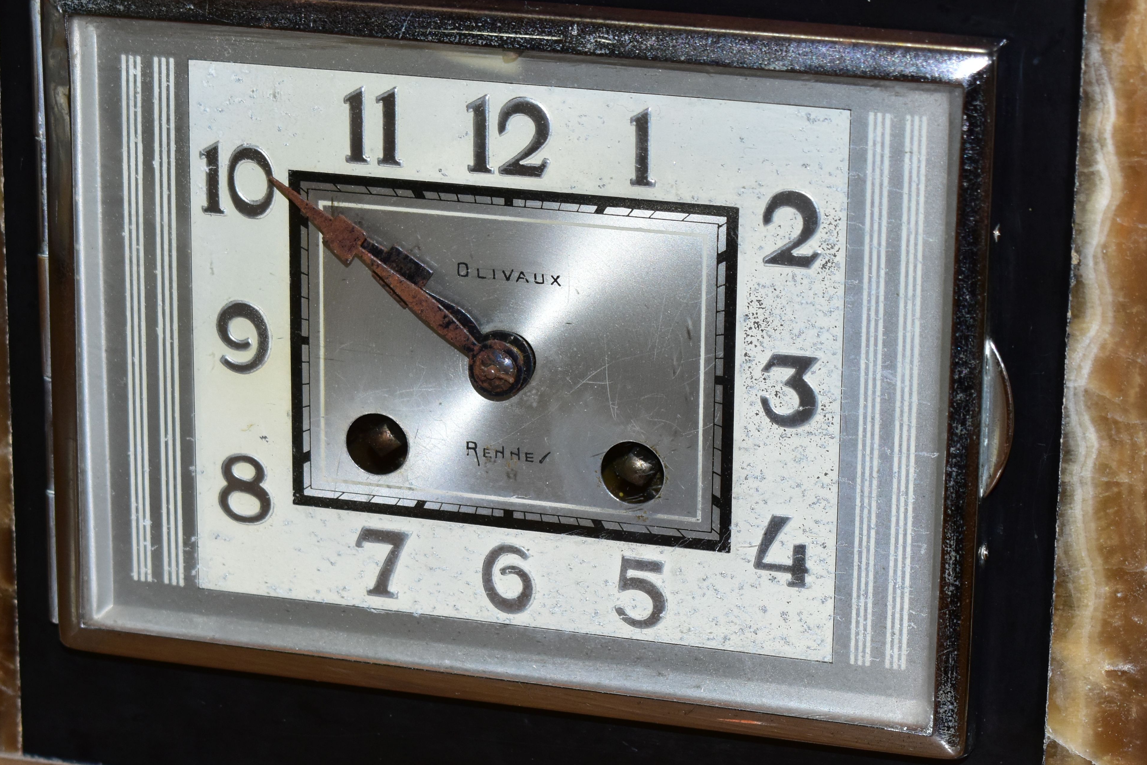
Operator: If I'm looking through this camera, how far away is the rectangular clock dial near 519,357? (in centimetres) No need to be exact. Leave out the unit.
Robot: 54
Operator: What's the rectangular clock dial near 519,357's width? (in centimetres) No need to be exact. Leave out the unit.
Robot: 15
